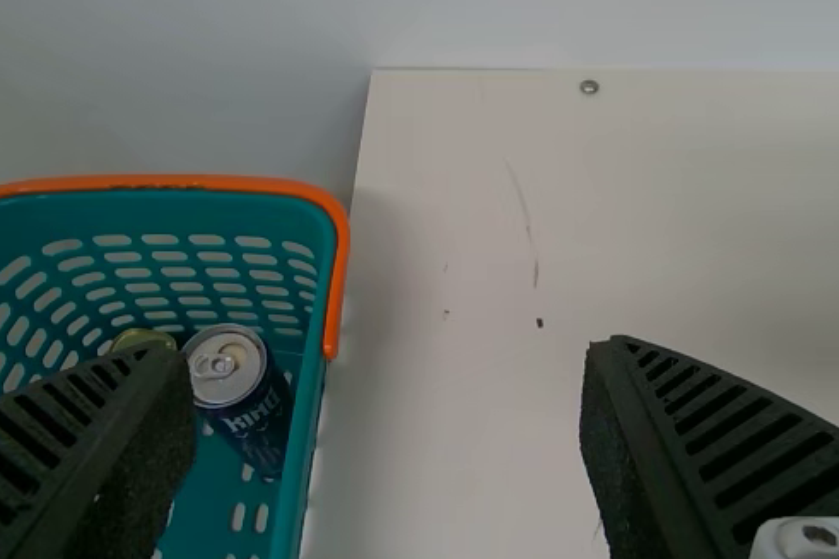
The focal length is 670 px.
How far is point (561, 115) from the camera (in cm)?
49.2
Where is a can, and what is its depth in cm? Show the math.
Location: (240, 388)
Endpoints: (209, 421), (283, 378)
Size in pixels = sqrt((283 - 209)^2 + (421 - 378)^2) = 86 px
Real size: about 5.0 cm
Depth = focal length * real size / size in pixels = 670 * 5.0 / 86 = 39.0 cm
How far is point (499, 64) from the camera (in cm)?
51.3
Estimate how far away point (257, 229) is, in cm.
44.3
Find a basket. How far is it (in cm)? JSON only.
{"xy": [16, 282], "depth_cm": 45.0}
